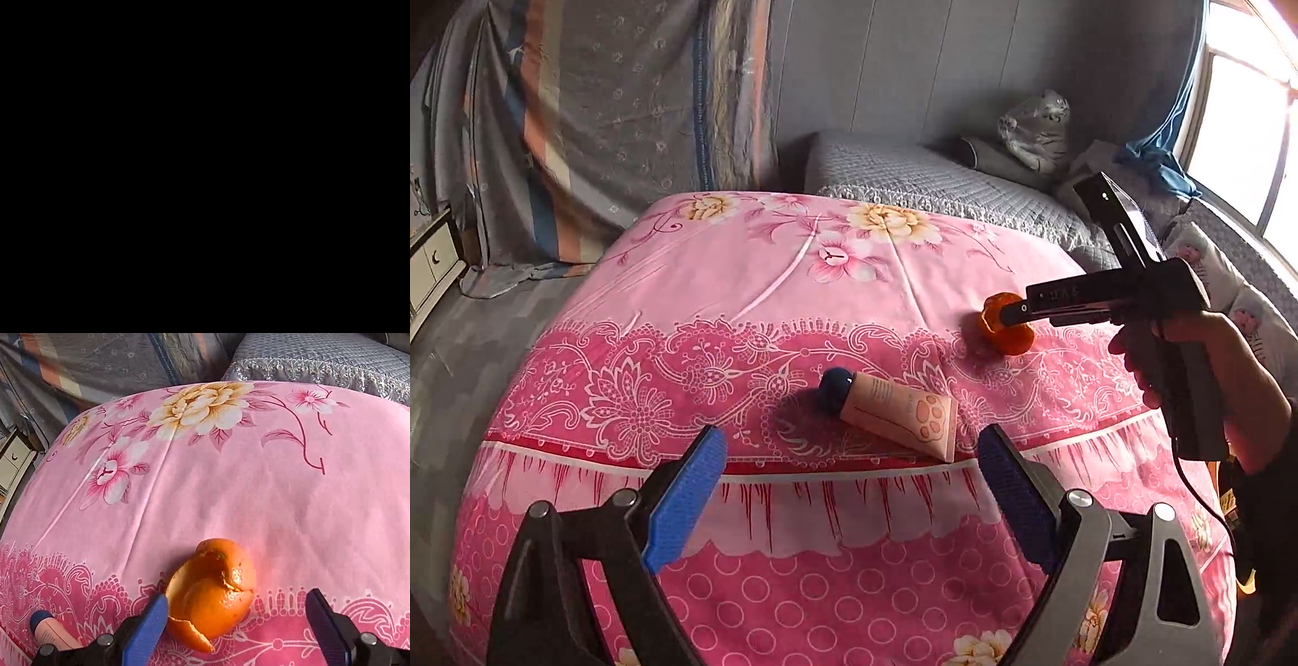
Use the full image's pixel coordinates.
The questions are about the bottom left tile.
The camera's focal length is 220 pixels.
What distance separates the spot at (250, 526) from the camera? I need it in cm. About 15.9 centimetres from the camera.
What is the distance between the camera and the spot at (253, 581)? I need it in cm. I'd estimate 11.8 centimetres.
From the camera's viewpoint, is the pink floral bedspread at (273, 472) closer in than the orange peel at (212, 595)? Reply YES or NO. NO.
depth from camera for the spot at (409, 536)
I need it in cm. I'd estimate 11.0 centimetres.
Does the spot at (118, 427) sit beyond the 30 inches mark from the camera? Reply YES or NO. NO.
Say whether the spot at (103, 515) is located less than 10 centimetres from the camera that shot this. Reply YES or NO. NO.
